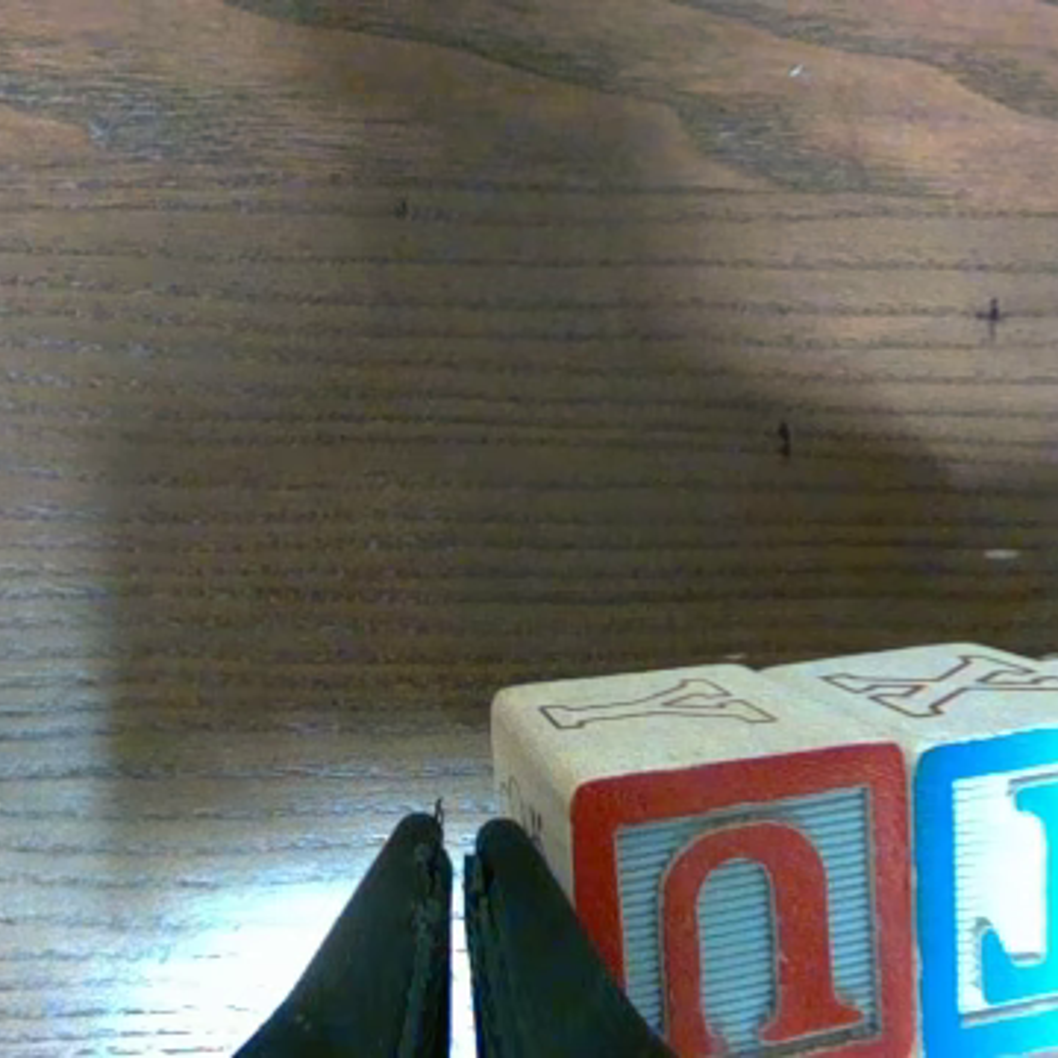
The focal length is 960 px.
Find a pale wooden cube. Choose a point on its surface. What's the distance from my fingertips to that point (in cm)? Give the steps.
Where the fingertips would meet: at (455, 869), depth ≈ 9.5 cm
Pale wooden cube: at (709, 803), depth ≈ 7.6 cm
Forward = object depth - fingertip depth = 7.6 - 9.5 = -1.9 cm
Right of the fingertips ≈ 2.1 cm
Down from the fingertips ≈ -1.2 cm
Straight-line distance = √(forward² + right² + down²) = √((-1.9)² + 2.1² + (-1.2)²) = 3.1 cm
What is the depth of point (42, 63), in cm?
12.1
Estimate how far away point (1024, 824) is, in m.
0.081
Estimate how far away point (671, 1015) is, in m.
0.077
